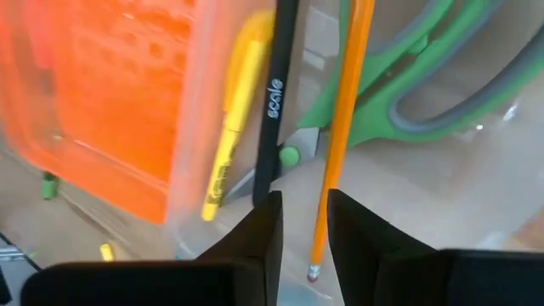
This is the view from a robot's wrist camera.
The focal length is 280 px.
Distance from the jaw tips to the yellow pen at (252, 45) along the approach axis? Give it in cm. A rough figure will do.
~4 cm.
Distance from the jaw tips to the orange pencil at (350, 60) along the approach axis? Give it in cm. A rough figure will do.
~2 cm.
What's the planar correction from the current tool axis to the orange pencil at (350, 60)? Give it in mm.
Right by 19 mm, up by 52 mm.
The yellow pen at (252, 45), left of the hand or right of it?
Left.
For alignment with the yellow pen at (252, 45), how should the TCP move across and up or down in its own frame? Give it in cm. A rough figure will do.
Left by 2 cm, up by 6 cm.
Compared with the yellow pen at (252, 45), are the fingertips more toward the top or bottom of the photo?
Bottom.
